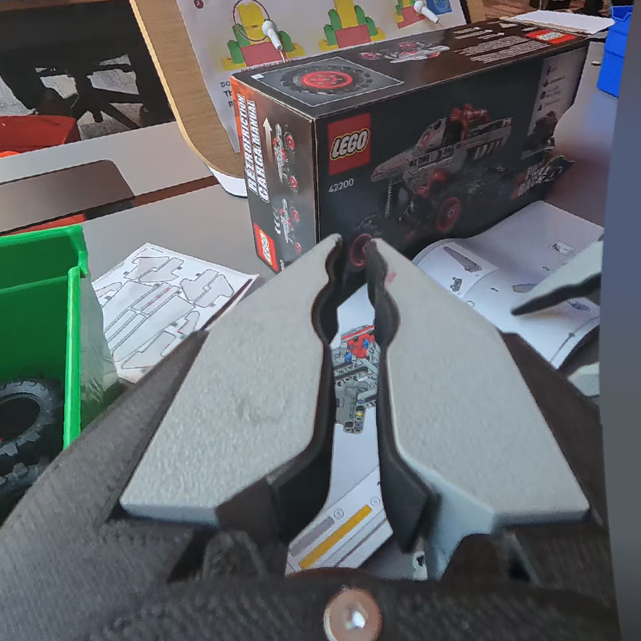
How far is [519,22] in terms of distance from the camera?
0.371 metres

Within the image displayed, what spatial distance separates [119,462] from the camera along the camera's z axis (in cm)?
7.5

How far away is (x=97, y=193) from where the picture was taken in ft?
1.526

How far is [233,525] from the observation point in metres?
0.067

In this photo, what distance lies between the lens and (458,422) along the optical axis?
7.6 cm

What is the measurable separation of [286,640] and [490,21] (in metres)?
0.461

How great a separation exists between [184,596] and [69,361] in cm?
14.6

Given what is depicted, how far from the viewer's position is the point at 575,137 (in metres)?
0.528

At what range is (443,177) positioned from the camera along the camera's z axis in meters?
0.323

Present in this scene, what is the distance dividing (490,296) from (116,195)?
35.7 centimetres

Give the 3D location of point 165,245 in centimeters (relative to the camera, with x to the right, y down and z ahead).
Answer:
(-12.6, -6.4, 40.3)

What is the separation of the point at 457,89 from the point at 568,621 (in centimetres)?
29.7

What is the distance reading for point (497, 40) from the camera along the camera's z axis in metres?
0.336

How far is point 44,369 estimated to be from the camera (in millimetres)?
285

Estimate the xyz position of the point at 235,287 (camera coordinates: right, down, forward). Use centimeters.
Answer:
(-6.1, -2.7, 36.1)

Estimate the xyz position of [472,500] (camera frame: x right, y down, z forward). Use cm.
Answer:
(2.1, 2.4, 6.6)
